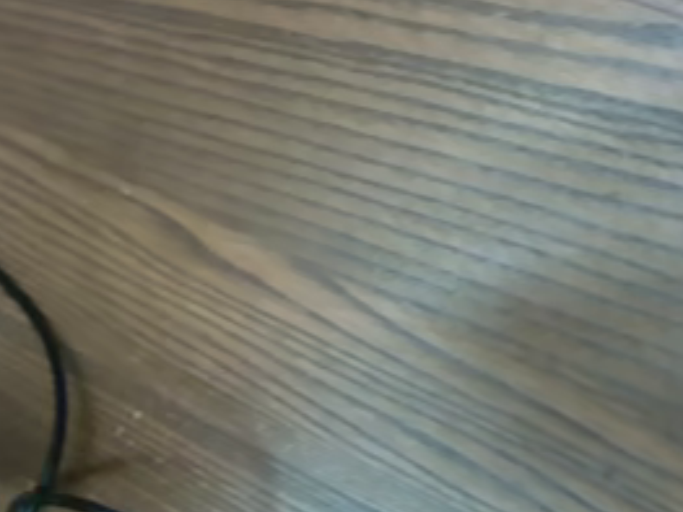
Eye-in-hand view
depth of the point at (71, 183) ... 34.1 centimeters.
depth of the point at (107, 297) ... 33.8 centimeters.
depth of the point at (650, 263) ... 27.3 centimeters.
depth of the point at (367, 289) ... 30.4 centimeters.
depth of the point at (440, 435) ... 29.7 centimeters.
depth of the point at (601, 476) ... 28.0 centimeters.
